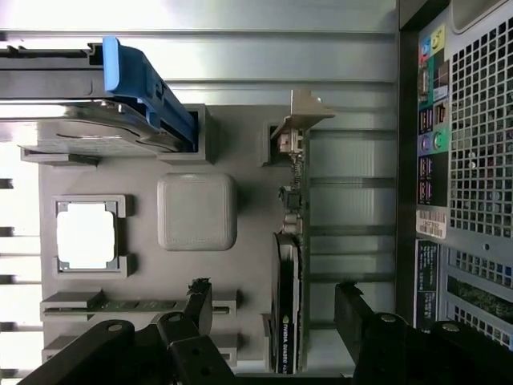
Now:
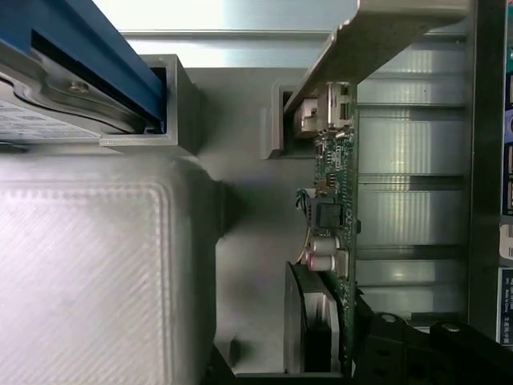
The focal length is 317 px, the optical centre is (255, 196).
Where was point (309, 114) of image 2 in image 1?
[284, 142]
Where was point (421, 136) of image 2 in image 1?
[367, 150]
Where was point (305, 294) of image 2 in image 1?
[281, 245]
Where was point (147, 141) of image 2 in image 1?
[186, 157]
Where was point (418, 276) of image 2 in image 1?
[366, 246]
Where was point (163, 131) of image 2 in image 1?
[195, 150]
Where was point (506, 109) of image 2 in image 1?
[419, 134]
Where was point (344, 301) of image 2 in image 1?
[301, 246]
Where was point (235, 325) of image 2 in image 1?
[239, 279]
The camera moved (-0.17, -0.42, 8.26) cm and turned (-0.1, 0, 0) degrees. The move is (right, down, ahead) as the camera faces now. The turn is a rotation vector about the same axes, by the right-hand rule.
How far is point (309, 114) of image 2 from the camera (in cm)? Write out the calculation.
Same point in image 1: (284, 142)
Lens distortion: small
Corrected for the turn = (284, 142) rotated by (0.1, 0, 0) degrees = (284, 141)
Parallax in y = 141 - 114 = 27 px
Pixels from centre = 141 - 196 = -55 px
Depth = (focal length * move down - pixels from centre * move ahead) / parallax = (317 * (-0.42) - (-55) * 8.26) / 27 = (-133.14 - (-454.3)) / 27 = 321.16 / 27 = 11.9 cm
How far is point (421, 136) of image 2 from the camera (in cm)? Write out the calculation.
Same point in image 1: (367, 150)
Lens distortion: small
Corrected for the turn = (367, 150) rotated by (0.1, 0, 0) degrees = (367, 149)
Parallax in x = 367 - 421 = -54 px
Pixels from centre = 367 - 255 = 112 px
Depth = (focal length * move right - pixels from centre * move ahead) / parallax = (317 * (-0.17) - 112 * 8.26) / (-54) = (-53.89 - 925.12) / (-54) = -979.01 / (-54) = 18.1 cm
